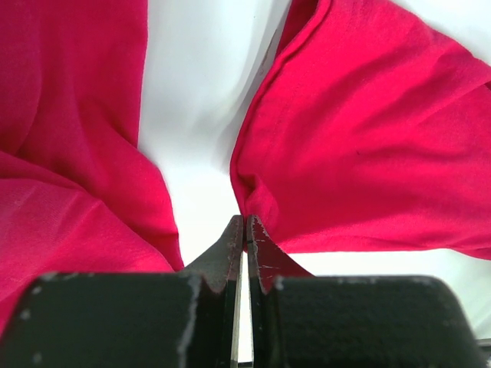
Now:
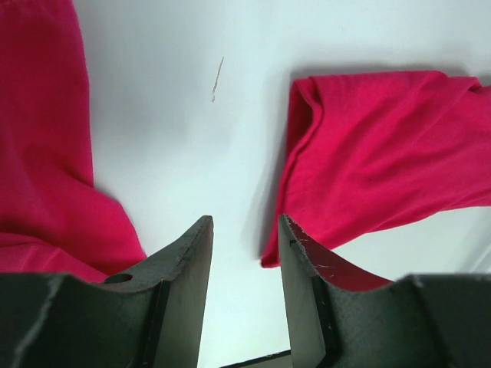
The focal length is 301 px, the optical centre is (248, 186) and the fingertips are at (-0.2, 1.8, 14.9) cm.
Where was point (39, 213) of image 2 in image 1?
[86, 162]
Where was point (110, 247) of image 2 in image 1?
[145, 211]
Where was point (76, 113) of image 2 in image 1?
[131, 68]
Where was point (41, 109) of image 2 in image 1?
[100, 59]
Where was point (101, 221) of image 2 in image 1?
[140, 184]
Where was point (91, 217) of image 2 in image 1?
[132, 178]
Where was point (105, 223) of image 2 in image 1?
[144, 186]
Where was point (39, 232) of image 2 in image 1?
[84, 181]
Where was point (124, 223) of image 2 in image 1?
[161, 190]
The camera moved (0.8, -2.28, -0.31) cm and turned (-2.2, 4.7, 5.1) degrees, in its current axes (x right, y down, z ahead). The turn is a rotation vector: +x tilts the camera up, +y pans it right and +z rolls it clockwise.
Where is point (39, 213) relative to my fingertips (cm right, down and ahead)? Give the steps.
In image 1: (86, 162)
Lens distortion: small
With the camera's turn undone = (86, 162) rotated by (2.2, -4.7, -5.1) degrees = (50, 165)
Disparity in y = 165 - 213 = -48 px
Pixels from centre = 165 - 186 = -21 px
Depth = (focal length · move down - pixels from centre · move ahead) / disparity = (301 · (-2.28) - (-21) · (-0.31)) / (-48) = (-686.28 - 6.51) / (-48) = -692.79 / (-48) = 14.4 cm
Right of the camera = (x - centre x) · depth / focal length = (39 - 248) · 14.4 / 301 = -10.0 cm
Down from the camera = (y - centre y) · depth / focal length = (213 - 186) · 14.4 / 301 = 1.3 cm
Offset = (right, down, depth) - fingertips = (-10.0, 1.3, 14.4) - (-0.2, 1.8, 14.9) = (-9.8, -0.5, -0.5) cm
Is that point where the fingertips would close? no
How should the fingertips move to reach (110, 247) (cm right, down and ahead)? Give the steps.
In image 1: (145, 211)
Lens distortion: small
With the camera's turn undone = (145, 211) rotated by (2.2, -4.7, -5.1) degrees = (119, 210)
Disparity in y = 210 - 247 = -37 px
Pixels from centre = 210 - 186 = 24 px
Depth = (focal length · move down - pixels from centre · move ahead) / disparity = (301 · (-2.28) - 24 · (-0.31)) / (-37) = (-686.28 - (-7.44)) / (-37) = -678.84 / (-37) = 18.3 cm
Right of the camera = (x - centre x) · depth / focal length = (110 - 248) · 18.3 / 301 = -8.4 cm
Down from the camera = (y - centre y) · depth / focal length = (247 - 186) · 18.3 / 301 = 3.7 cm
Offset = (right, down, depth) - fingertips = (-8.4, 3.7, 18.3) - (-0.2, 1.8, 14.9) = (-8.2, 1.9, 3.4) cm
Is that point where the fingertips would close? no
